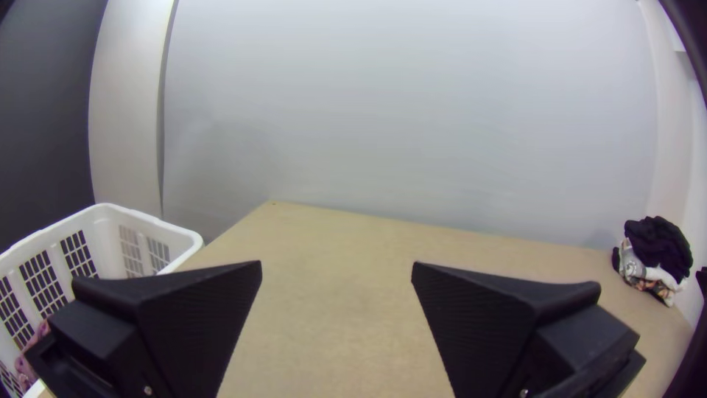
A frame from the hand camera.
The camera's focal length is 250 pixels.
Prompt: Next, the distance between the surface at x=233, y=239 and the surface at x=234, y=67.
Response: I get 0.420 m.

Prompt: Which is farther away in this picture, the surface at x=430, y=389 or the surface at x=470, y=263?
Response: The farther one is the surface at x=470, y=263.

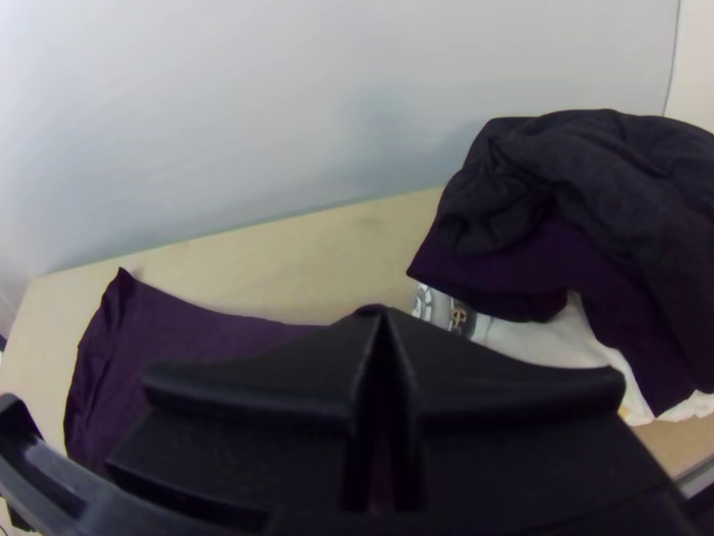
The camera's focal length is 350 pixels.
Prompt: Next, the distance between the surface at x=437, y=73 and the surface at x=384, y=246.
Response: I get 0.231 m.

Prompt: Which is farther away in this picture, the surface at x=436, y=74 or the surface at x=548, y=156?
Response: The farther one is the surface at x=436, y=74.

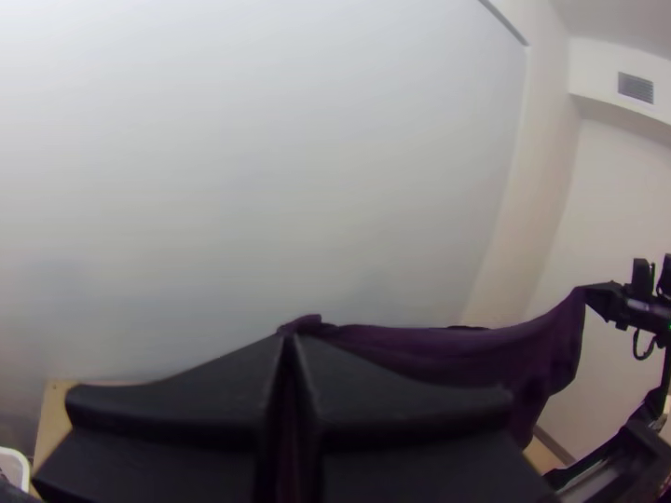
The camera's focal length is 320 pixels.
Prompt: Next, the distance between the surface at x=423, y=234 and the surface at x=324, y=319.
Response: I get 0.388 m.

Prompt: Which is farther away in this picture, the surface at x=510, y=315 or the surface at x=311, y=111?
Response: The farther one is the surface at x=510, y=315.

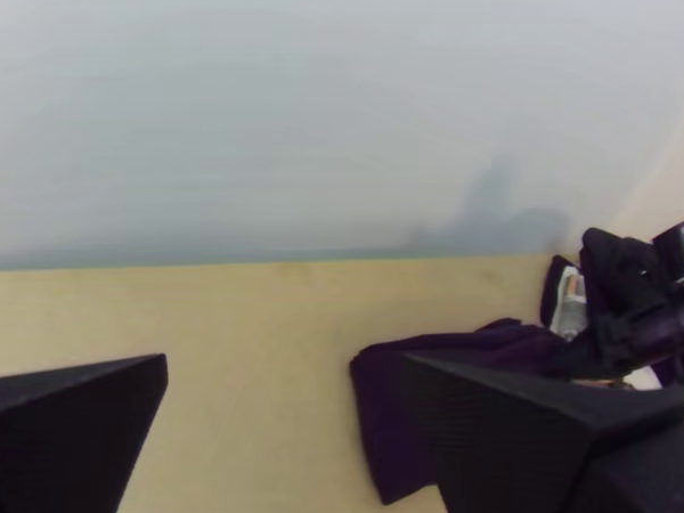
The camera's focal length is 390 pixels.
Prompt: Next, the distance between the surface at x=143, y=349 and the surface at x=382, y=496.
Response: I get 0.271 m.

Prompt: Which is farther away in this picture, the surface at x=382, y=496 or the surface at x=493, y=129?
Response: The farther one is the surface at x=493, y=129.

